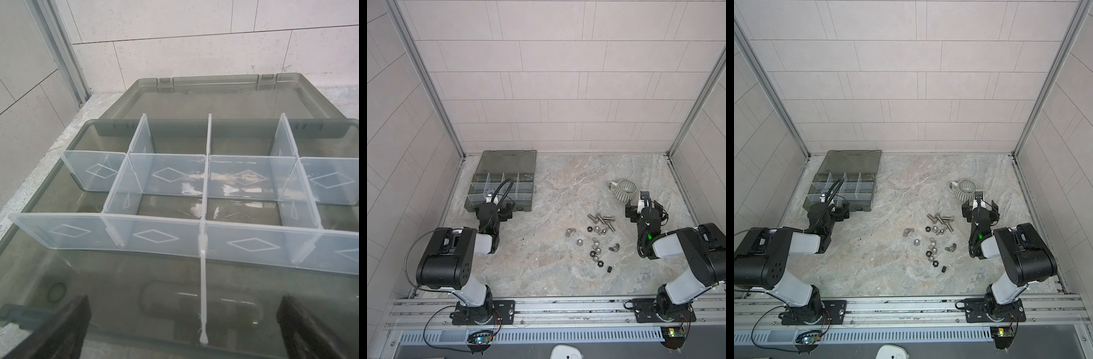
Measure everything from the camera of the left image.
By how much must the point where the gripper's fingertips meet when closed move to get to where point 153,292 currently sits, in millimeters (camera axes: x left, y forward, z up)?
(22, 66, -30)

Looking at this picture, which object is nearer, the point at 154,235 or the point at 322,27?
the point at 154,235

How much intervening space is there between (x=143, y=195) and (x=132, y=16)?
309 millimetres

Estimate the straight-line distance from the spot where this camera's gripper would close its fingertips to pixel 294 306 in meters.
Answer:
0.048

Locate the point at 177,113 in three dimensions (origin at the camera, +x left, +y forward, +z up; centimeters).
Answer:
(0.4, 34.3, 10.3)

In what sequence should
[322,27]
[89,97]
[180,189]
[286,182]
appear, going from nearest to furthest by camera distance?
[286,182]
[180,189]
[322,27]
[89,97]

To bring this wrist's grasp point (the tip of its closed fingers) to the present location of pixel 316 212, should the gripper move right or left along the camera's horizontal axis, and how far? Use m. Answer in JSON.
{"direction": "right", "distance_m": 0.088}

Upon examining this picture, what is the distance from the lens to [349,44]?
330 mm

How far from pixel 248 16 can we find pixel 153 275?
381 mm

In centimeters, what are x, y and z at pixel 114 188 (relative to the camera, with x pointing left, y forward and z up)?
(5.2, 16.2, -0.7)

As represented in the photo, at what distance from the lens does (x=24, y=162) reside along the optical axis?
31.2 cm

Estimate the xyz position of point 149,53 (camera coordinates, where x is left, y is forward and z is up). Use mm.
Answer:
(57, 388, 218)

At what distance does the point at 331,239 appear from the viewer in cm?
12.1

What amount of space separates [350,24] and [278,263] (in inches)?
14.83

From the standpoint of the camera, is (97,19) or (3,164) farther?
(97,19)

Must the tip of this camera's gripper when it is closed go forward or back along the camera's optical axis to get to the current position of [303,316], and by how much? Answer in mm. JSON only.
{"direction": "back", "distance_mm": 19}

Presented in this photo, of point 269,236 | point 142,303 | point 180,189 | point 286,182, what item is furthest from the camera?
point 180,189

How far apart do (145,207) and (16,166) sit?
22.6cm

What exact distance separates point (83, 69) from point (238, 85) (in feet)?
1.020

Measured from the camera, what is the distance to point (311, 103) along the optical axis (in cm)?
31.2

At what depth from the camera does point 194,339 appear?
13.5cm

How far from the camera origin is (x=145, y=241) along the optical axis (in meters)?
0.164

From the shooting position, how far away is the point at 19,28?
1.012 ft

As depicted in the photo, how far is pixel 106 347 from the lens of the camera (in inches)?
5.42

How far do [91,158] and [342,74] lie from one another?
429 millimetres

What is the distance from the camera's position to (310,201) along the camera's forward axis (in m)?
0.134

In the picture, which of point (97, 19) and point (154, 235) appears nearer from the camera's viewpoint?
point (154, 235)
